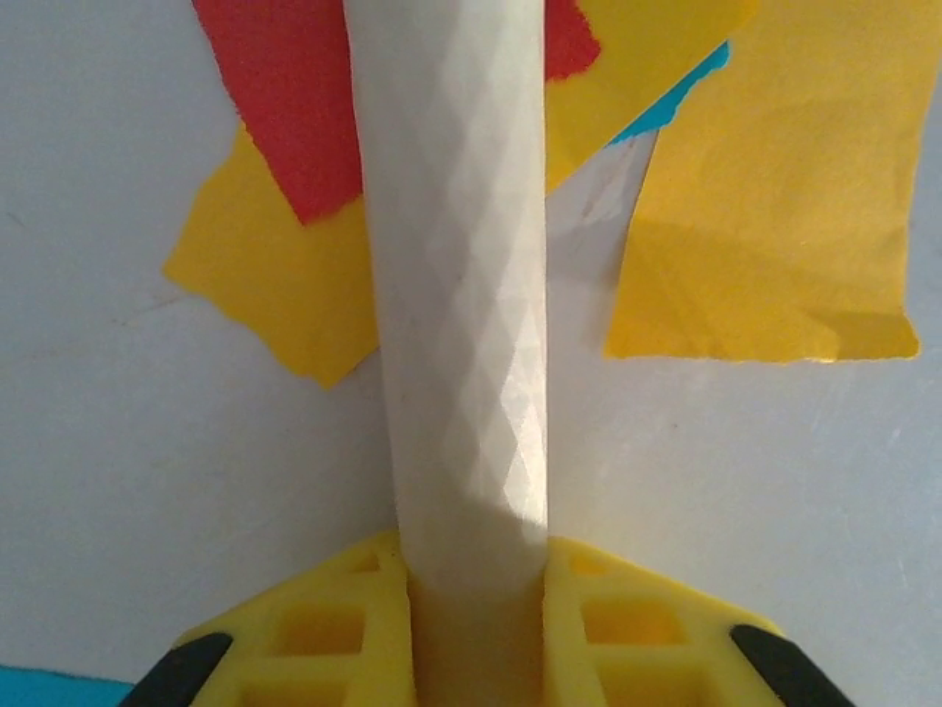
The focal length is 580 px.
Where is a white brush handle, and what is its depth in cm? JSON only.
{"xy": [446, 69], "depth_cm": 6.0}
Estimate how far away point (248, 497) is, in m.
0.090
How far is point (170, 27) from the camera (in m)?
0.075
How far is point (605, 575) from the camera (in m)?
0.078
